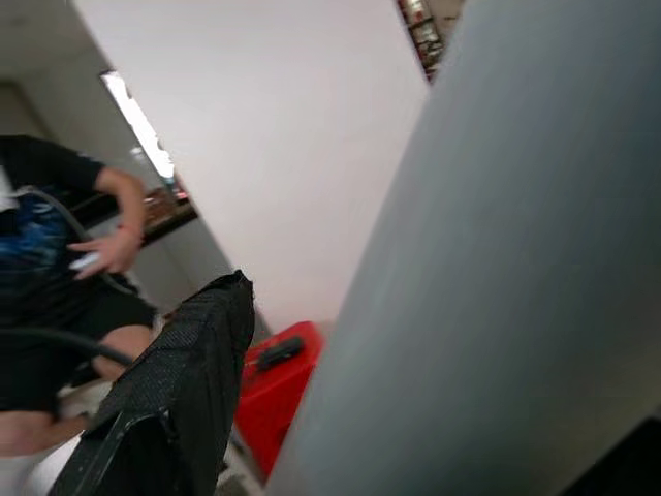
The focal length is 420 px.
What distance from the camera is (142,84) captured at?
98.1 cm

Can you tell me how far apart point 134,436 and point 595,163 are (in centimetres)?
6.5

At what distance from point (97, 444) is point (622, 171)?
70 mm

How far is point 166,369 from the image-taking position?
0.07 metres

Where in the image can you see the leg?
(496, 300)

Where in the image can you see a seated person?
(63, 300)

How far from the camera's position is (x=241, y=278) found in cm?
10.0

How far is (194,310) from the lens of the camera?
81 millimetres

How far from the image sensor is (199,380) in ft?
0.22

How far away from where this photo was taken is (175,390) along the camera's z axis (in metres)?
0.06

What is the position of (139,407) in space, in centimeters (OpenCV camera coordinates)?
(-2.7, 2.4, 5.8)

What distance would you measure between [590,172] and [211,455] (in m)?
0.07

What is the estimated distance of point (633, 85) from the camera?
0.126 ft

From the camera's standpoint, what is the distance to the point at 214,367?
7.3 centimetres

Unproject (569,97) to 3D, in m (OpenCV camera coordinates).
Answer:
(0.023, -0.014, 0.041)
